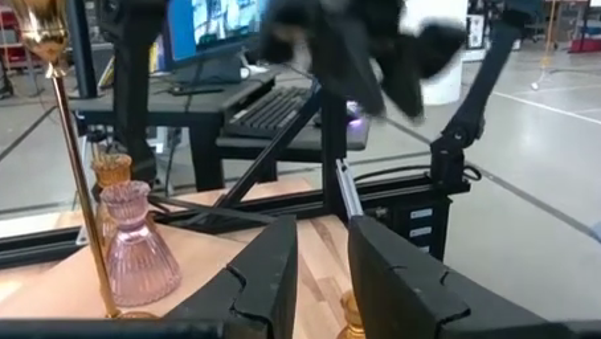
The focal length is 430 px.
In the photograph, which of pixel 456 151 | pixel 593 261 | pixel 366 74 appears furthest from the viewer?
pixel 593 261

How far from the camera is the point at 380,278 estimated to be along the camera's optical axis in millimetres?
82

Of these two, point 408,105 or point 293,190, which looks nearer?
point 408,105

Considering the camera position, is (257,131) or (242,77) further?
(242,77)

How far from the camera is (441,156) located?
85.3 centimetres

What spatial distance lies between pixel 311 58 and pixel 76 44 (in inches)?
37.58

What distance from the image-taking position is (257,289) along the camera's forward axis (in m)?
0.067

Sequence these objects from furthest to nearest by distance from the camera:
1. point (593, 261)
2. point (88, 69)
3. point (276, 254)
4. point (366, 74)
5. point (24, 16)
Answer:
point (593, 261) → point (88, 69) → point (366, 74) → point (24, 16) → point (276, 254)

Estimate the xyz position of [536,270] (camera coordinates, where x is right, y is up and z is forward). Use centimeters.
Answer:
(113.8, -48.7, 211.0)

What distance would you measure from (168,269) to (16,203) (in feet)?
10.130

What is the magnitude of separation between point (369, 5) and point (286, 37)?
0.264 ft

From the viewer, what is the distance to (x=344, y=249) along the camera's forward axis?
2.265ft

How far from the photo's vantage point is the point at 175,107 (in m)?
1.048

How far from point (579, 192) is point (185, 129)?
273.4 centimetres

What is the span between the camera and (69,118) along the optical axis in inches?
9.73

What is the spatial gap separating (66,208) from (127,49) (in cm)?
262.8

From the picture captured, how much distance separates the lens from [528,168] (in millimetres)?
3206

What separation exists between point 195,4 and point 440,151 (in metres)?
0.631

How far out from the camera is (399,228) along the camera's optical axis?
0.842 m

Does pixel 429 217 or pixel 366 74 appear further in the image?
pixel 429 217

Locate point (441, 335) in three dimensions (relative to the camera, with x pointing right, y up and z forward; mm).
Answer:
(19, -22, 59)

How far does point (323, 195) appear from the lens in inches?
31.23

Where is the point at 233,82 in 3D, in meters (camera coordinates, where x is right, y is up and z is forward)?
(-0.203, 0.262, 1.279)
